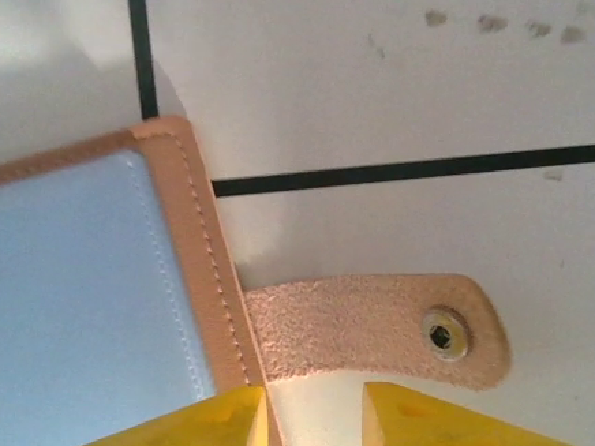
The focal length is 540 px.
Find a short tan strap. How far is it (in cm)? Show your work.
Location: (343, 326)
Edge pixels: (255, 332), (504, 332)
Apparent size = 504 - 255 = 249 px
Real size ≈ 5.5 cm
Distance from the camera = focal length · real size / apparent size = 540 · 5.5 / 249 = 11.9 cm
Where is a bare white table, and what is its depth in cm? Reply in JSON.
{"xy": [411, 47], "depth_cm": 11.5}
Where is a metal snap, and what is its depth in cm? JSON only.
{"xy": [448, 333], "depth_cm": 11.9}
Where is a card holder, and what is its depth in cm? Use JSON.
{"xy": [42, 292], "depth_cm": 12.0}
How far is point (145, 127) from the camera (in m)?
0.117
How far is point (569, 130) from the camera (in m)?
0.116
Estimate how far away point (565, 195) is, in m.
0.117
